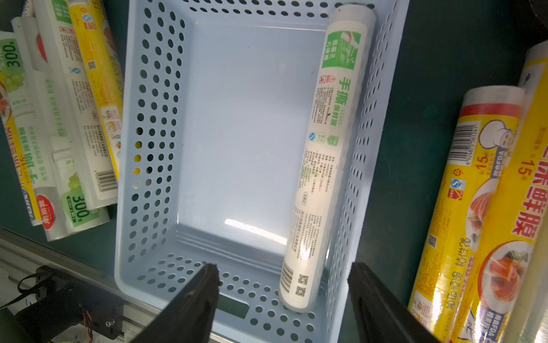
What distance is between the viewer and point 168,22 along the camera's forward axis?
220 mm

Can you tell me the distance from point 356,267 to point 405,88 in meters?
0.210

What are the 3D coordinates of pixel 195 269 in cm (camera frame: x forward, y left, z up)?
(24.9, 10.6, -12.3)

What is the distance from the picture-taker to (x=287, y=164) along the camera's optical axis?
252mm

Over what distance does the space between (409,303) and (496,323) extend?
0.069 m

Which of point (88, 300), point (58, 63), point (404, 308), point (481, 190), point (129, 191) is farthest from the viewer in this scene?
point (88, 300)

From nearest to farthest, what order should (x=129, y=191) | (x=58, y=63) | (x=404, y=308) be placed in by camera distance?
1. (x=404, y=308)
2. (x=129, y=191)
3. (x=58, y=63)

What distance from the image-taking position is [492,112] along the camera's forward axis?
173 mm

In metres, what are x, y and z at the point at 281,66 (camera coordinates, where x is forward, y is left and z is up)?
(0.245, -0.005, 0.121)

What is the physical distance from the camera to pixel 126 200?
0.222 metres

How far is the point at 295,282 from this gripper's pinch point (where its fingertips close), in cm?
13.5

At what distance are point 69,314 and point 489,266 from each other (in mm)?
590

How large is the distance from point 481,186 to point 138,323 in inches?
19.92

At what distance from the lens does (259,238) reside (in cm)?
26.8

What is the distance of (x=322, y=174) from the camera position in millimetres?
198

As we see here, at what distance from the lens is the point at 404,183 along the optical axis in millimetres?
226

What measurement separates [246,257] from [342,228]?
0.145 metres

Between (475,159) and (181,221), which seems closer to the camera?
(475,159)

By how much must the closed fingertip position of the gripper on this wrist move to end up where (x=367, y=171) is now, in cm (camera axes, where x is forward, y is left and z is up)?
(6.2, -6.8, 4.8)

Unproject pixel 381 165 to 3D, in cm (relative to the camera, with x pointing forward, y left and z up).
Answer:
(23.0, -12.4, 0.3)

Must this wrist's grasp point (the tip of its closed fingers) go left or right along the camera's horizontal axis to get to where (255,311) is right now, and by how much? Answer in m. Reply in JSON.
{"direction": "left", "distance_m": 0.028}

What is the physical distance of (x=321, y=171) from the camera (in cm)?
19.8

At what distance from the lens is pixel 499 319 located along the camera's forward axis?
18.1 centimetres

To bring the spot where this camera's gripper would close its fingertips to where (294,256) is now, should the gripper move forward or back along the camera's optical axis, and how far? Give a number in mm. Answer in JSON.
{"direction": "forward", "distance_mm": 117}

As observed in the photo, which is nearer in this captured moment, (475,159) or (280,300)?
(475,159)

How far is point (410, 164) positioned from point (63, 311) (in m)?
0.567
